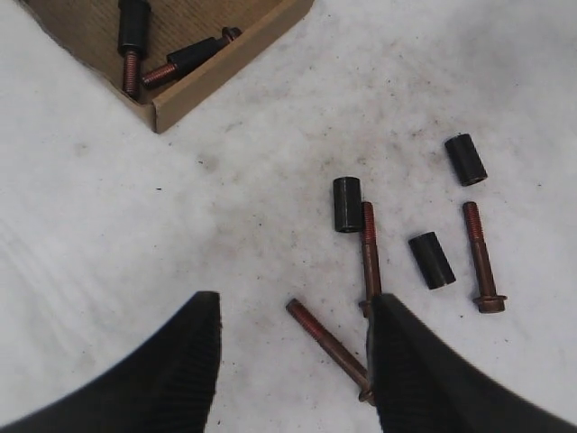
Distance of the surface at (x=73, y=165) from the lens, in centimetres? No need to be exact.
Approx. 27 centimetres.
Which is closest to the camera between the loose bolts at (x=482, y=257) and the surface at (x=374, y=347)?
The surface at (x=374, y=347).
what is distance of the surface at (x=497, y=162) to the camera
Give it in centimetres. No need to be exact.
Approx. 33 centimetres.
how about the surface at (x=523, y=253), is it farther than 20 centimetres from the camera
Yes.
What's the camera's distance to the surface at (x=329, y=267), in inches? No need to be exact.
Approx. 11 inches.
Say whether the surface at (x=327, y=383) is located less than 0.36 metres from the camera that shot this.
Yes.
